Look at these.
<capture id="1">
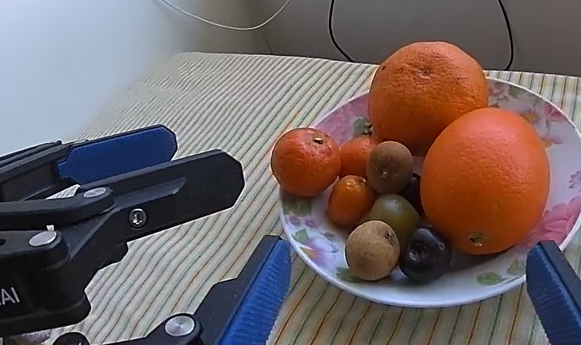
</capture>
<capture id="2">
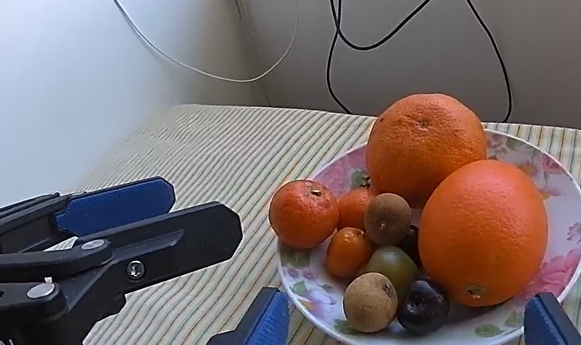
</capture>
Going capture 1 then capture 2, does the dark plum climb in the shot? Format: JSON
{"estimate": "no"}

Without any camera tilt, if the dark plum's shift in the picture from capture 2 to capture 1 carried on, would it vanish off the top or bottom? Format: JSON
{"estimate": "top"}

